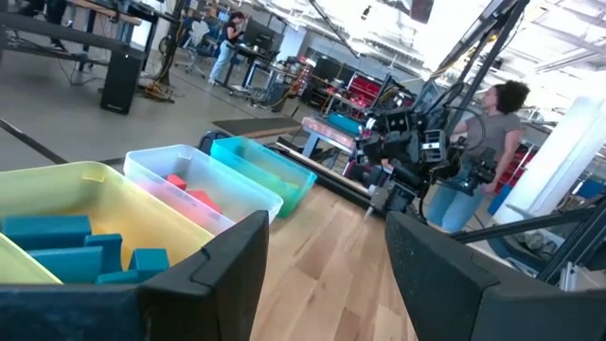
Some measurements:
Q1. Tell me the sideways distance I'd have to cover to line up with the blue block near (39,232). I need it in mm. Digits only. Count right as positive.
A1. -230

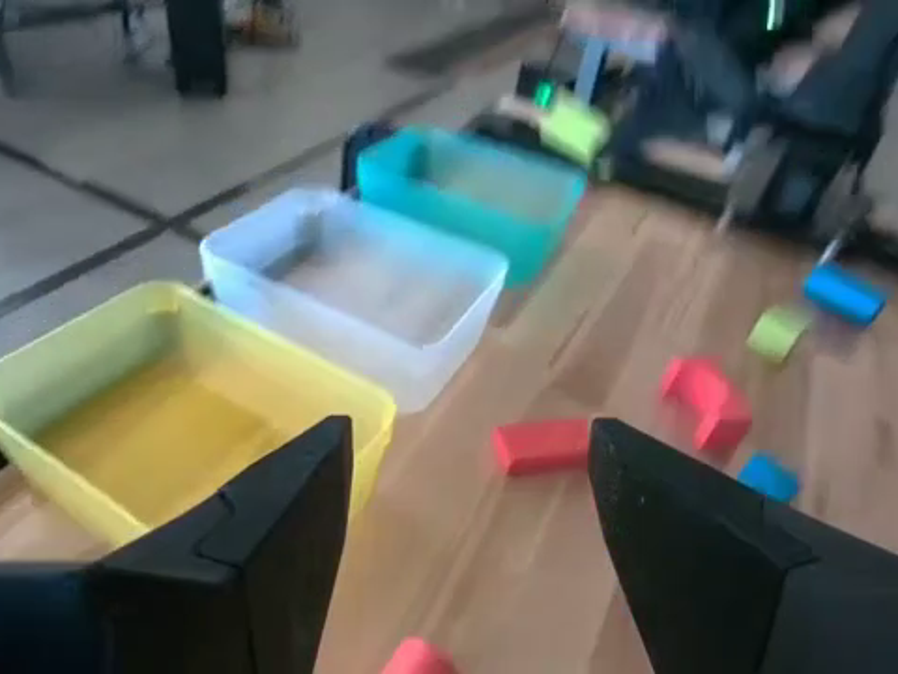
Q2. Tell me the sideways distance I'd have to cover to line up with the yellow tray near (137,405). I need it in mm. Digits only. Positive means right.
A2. -189

